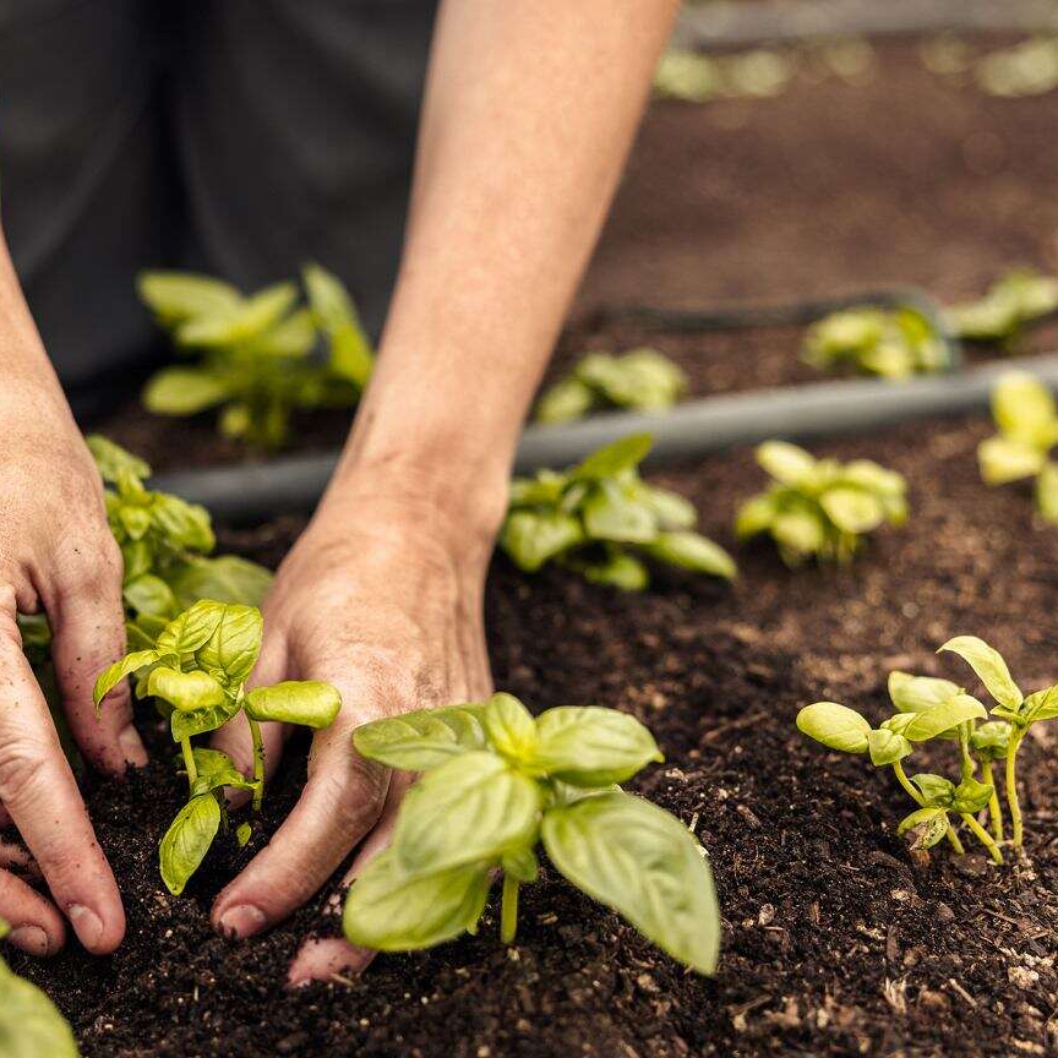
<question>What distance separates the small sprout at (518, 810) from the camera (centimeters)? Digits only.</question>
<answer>40.7</answer>
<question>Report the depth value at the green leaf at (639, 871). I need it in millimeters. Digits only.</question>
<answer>406</answer>
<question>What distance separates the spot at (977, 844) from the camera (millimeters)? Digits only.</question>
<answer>539</answer>
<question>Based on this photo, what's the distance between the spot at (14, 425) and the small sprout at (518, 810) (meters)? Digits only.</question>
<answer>0.206</answer>
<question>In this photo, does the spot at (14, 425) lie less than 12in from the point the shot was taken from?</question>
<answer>no</answer>
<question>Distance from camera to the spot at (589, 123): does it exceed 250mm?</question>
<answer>yes</answer>
